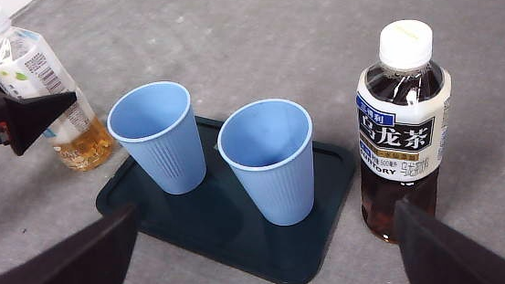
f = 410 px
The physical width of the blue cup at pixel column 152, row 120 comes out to 7.5 centimetres.
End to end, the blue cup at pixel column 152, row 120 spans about 11.9 centimetres.
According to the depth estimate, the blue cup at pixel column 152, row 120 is 44.4 centimetres from the camera.
